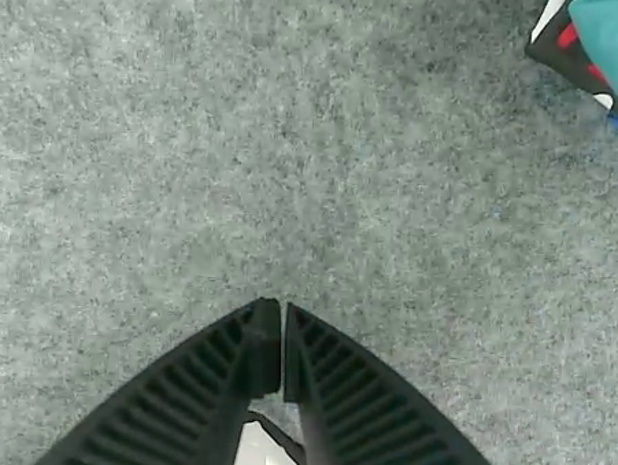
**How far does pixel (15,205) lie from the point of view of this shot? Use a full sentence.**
Pixel (15,205) lies at roughly 22.9 centimeters from the camera.

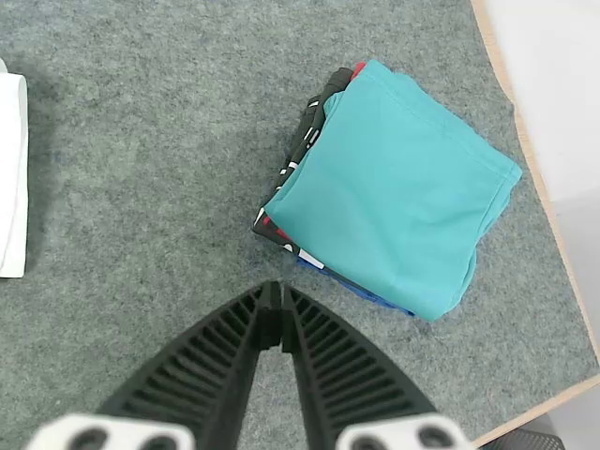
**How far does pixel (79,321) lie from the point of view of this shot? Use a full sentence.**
Pixel (79,321) lies at roughly 27.7 centimeters from the camera.

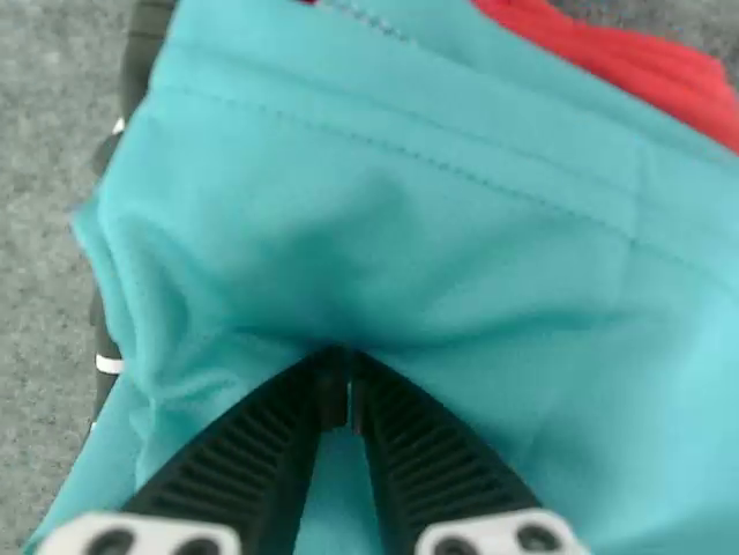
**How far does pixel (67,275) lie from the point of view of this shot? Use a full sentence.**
Pixel (67,275) lies at roughly 15.6 centimeters from the camera.

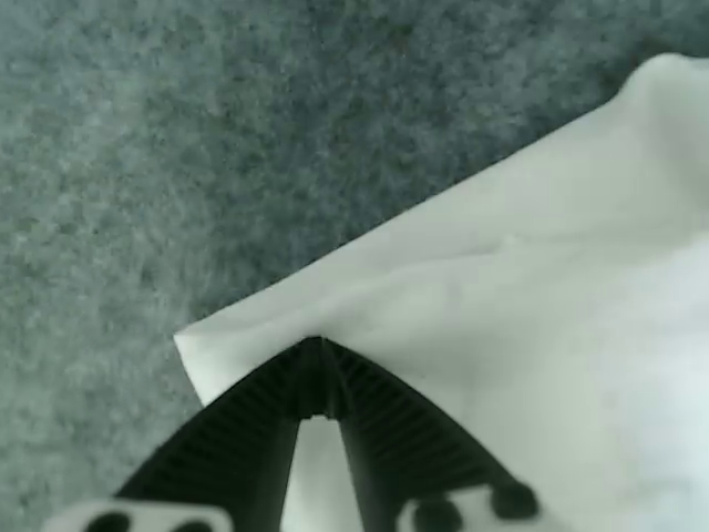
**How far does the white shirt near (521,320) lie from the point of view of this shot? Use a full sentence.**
The white shirt near (521,320) lies at roughly 12.0 centimeters from the camera.

